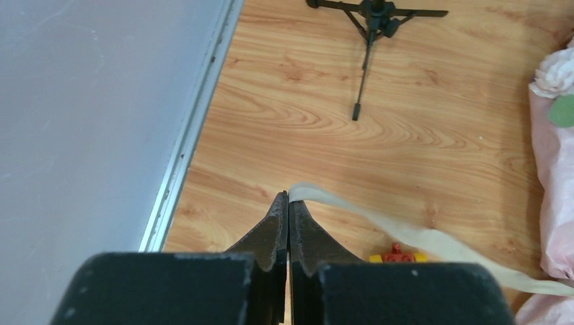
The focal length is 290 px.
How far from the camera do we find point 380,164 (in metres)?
0.372

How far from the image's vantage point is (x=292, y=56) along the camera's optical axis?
415mm

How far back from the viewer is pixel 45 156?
269 mm

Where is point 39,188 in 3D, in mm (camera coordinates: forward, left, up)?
(273, 238, -22)

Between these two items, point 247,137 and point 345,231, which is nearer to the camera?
point 345,231

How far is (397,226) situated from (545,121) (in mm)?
189

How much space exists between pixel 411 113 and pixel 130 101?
349 millimetres

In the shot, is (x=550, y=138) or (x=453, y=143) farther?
(x=453, y=143)

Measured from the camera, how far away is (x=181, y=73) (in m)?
0.419

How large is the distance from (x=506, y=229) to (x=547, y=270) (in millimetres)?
53

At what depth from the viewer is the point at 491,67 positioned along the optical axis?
37.2cm

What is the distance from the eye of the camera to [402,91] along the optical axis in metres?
0.383

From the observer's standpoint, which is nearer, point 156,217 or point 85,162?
point 85,162

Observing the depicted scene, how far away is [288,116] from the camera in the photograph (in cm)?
40.0

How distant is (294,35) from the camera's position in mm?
419

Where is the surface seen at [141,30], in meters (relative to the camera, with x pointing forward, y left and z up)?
(0.335, 0.175, 0.155)

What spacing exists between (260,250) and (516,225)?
0.377 meters
